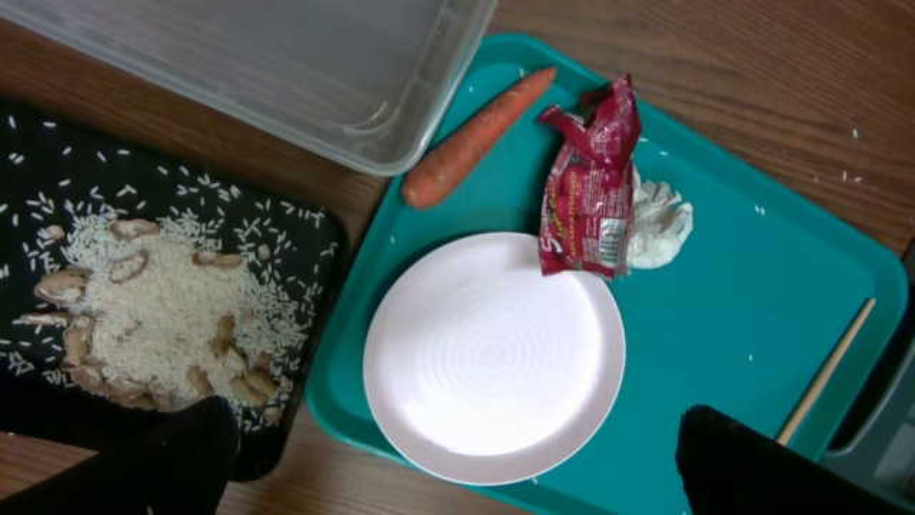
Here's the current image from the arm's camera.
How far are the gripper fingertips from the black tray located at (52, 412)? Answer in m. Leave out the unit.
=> 0.335
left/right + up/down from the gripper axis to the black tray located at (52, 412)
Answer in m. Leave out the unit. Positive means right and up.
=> (-0.261, -0.147)
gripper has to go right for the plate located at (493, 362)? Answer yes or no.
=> Yes.
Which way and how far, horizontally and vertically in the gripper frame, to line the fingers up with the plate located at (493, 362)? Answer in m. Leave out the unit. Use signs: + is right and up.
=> (0.026, -0.144)
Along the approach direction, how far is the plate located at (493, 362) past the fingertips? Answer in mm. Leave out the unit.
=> 200
